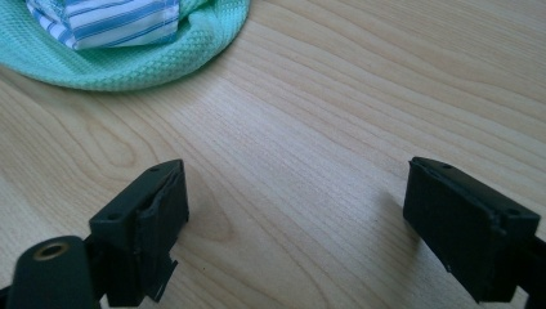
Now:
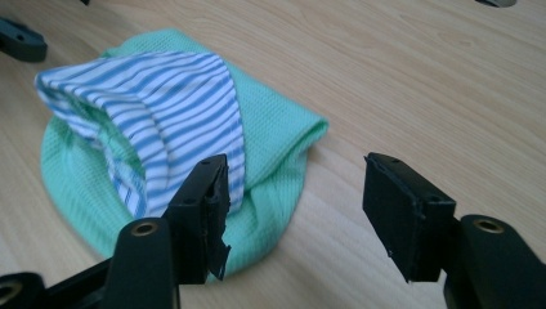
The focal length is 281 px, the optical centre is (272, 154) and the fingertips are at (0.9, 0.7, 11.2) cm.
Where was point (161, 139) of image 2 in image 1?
out of view
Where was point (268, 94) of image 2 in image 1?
out of view
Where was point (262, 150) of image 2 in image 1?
out of view
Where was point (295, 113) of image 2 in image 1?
out of view
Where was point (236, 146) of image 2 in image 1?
out of view
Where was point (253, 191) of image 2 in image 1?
[190, 15]
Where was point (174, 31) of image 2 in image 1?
out of view
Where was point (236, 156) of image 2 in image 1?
out of view
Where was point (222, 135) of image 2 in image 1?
out of view
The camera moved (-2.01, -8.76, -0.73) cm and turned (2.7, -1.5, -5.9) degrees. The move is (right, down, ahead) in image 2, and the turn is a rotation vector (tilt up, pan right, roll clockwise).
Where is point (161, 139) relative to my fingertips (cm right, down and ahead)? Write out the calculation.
Same point in image 1: out of view, so can't triangulate
Depth ~ 14.9 cm
Right of the camera = (x - centre x) * depth / focal length = (161 - 272) * 14.9 / 281 = -5.9 cm
Down from the camera = (y - centre y) * depth / focal length = (139 - 154) * 14.9 / 281 = -0.8 cm
Offset = (right, down, depth) - fingertips = (-5.9, -0.8, 14.9) - (0.9, 0.7, 11.2) = (-6.8, -1.5, 3.7) cm
Would the fingertips close on that exact spot? no
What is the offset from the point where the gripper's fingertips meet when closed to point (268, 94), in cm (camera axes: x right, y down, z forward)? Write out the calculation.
Same point in image 1: out of view, so can't triangulate
Depth ~ 17.4 cm
Right of the camera = (x - centre x) * depth / focal length = (268 - 272) * 17.4 / 281 = -0.2 cm
Down from the camera = (y - centre y) * depth / focal length = (94 - 154) * 17.4 / 281 = -3.7 cm
Offset = (right, down, depth) - fingertips = (-0.2, -3.7, 17.4) - (0.9, 0.7, 11.2) = (-1.1, -4.4, 6.2) cm
Would the fingertips close on that exact spot? no
